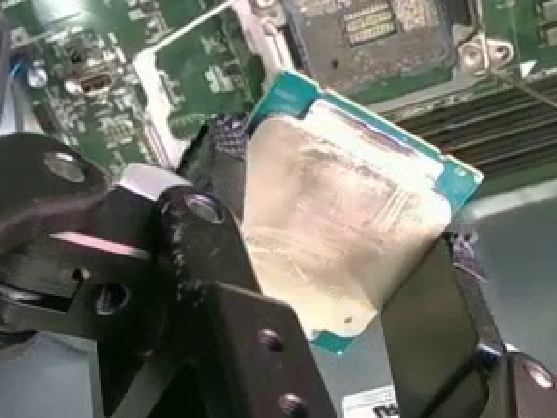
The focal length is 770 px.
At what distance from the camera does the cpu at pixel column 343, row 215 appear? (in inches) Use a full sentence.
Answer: Seen from the camera, the cpu at pixel column 343, row 215 lies at a depth of 5.7in.
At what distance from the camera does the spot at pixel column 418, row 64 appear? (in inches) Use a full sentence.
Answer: Seen from the camera, the spot at pixel column 418, row 64 lies at a depth of 12.1in.
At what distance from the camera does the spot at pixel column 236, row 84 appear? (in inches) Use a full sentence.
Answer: Seen from the camera, the spot at pixel column 236, row 84 lies at a depth of 12.5in.
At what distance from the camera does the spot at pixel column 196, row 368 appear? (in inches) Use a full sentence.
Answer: Seen from the camera, the spot at pixel column 196, row 368 lies at a depth of 3.4in.
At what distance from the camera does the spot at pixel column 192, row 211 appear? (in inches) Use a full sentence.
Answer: Seen from the camera, the spot at pixel column 192, row 211 lies at a depth of 4.4in.
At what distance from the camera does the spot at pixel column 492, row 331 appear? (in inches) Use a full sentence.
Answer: Seen from the camera, the spot at pixel column 492, row 331 lies at a depth of 5.0in.
